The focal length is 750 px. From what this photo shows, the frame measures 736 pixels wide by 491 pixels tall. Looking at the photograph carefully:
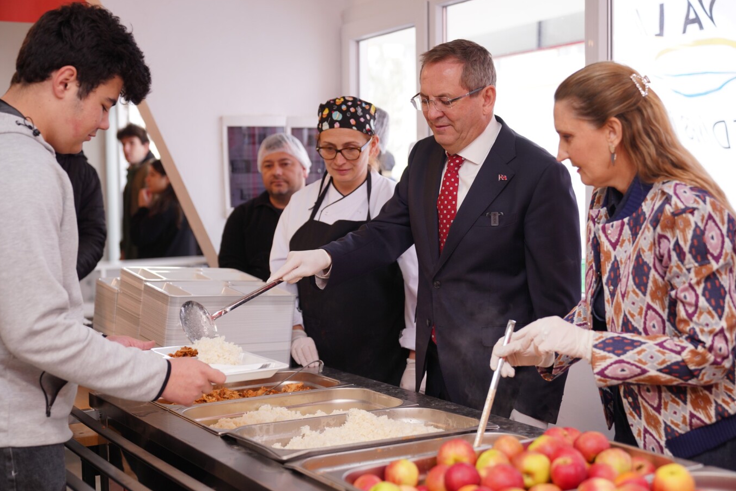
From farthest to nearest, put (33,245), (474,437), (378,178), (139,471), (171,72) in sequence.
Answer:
1. (171,72)
2. (378,178)
3. (139,471)
4. (474,437)
5. (33,245)

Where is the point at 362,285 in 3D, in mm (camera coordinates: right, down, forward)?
(-20, 144, 2727)

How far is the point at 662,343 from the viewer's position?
1.45m

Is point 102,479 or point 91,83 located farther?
point 102,479

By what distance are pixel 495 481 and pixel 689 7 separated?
2.06m

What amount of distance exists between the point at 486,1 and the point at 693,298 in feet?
8.01

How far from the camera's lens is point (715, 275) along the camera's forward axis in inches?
56.4

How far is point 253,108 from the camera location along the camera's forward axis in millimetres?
4294

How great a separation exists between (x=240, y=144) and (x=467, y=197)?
2254 millimetres

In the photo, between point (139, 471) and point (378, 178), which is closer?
point (139, 471)

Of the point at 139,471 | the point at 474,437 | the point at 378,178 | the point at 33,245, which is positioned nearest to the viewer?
the point at 33,245

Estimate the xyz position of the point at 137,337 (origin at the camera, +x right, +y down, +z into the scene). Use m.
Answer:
(-0.80, 0.32, 2.60)

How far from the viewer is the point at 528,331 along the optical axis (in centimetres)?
163

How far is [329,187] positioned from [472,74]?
0.83 m

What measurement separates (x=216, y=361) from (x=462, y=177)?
3.10ft

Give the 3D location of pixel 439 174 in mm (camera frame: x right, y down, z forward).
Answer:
(229, -225, 2390)

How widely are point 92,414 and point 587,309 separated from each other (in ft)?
4.88

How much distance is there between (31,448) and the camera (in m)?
1.43

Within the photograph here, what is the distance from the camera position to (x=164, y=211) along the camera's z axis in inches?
272

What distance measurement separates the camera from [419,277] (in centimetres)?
239

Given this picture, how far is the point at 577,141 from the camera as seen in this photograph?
165cm

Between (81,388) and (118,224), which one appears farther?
(118,224)

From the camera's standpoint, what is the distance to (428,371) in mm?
2394
